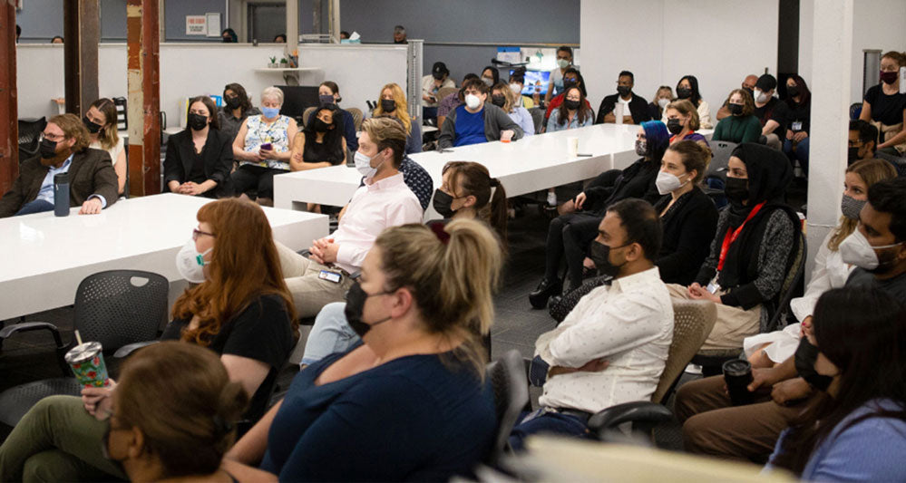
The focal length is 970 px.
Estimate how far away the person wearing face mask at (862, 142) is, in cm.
705.9
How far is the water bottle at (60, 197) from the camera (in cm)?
505.5
